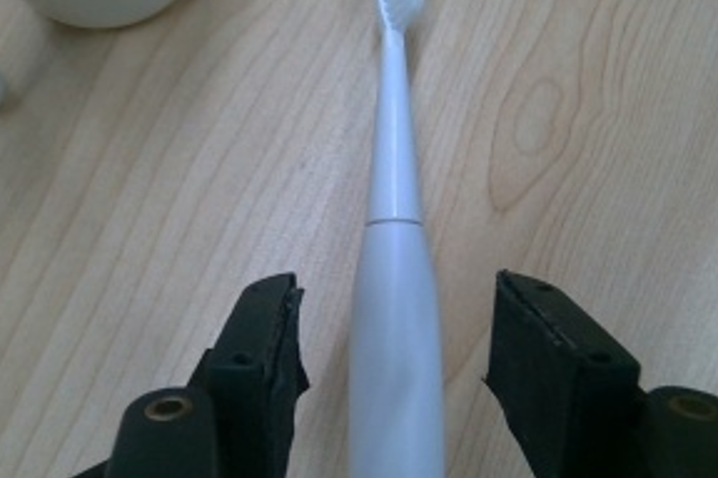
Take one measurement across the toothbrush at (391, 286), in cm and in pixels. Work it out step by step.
Actual size ≈ 2.2 cm
Endpoints: (355, 286), (435, 286)
Size in the image = 435 - 355 = 80 px
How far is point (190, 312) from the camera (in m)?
0.161
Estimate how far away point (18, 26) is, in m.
0.174
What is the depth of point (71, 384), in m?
0.160
